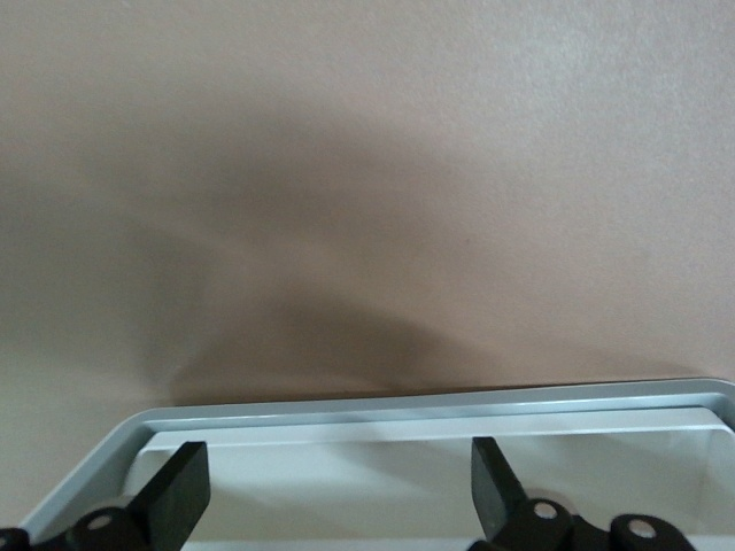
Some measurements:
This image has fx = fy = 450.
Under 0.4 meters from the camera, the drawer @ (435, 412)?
Yes
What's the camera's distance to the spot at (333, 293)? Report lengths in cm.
19.3 centimeters
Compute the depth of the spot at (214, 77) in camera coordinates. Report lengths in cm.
16.6 centimeters
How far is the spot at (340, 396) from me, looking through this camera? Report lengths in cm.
21.3 centimeters
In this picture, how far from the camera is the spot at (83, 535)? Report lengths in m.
0.099 meters
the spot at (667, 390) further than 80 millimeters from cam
Yes
